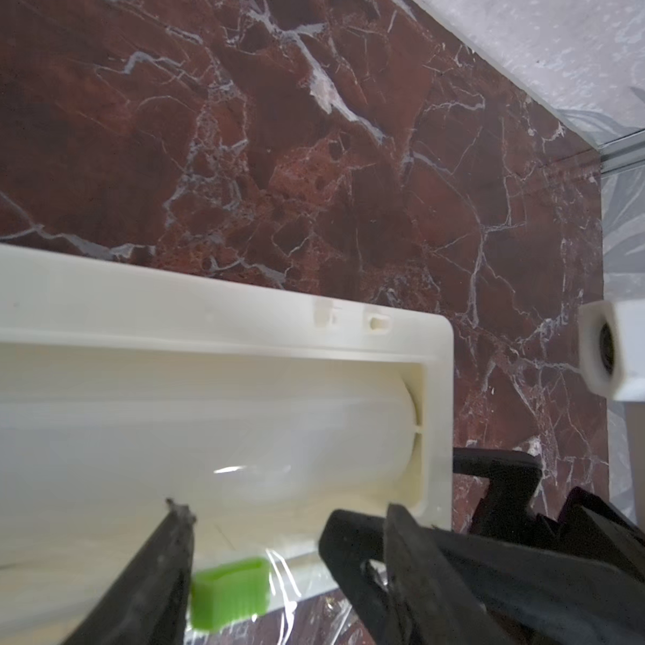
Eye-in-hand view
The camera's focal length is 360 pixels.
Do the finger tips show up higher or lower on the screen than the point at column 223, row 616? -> Higher.
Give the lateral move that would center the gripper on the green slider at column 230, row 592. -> 1.5 cm to the left.
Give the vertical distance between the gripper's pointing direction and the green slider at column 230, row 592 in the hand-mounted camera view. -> 1.5 cm down.
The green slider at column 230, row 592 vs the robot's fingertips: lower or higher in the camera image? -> Lower.
